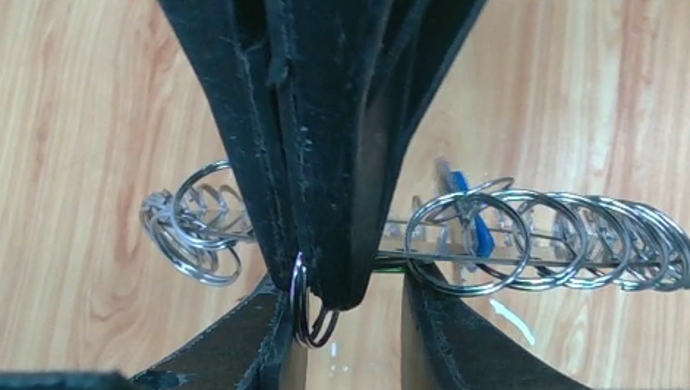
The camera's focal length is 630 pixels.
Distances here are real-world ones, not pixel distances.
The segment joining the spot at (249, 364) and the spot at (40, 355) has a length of 40.2 cm.
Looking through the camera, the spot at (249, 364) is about 8.2 cm away.
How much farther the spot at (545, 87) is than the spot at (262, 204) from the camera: 28.3 cm.
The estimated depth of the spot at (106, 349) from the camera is 41.5 cm.
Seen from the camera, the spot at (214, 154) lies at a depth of 41.5 cm.
